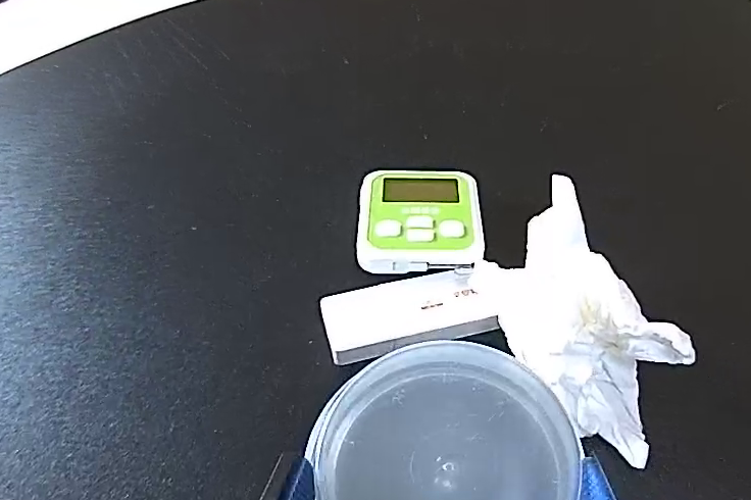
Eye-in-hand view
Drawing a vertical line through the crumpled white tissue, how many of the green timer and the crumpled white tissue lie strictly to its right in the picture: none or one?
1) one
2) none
2)
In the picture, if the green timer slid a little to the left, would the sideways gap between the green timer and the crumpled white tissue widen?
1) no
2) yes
2)
